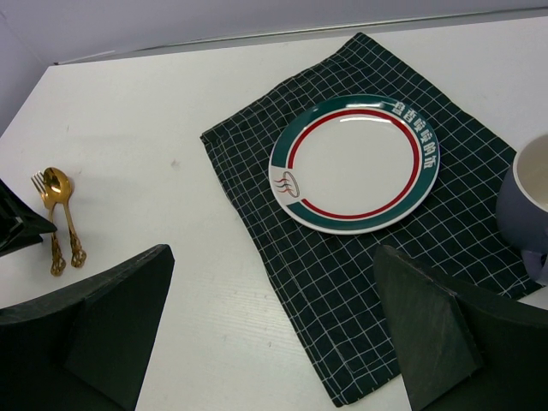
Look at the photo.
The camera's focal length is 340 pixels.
[request] Does the blue-grey mug appear somewhere other than left of the photo's centre?
[reply] Yes
[request] Would shifting the gripper slightly leftward, as seen by the camera, bring it nearer to the blue-grey mug?
[reply] No
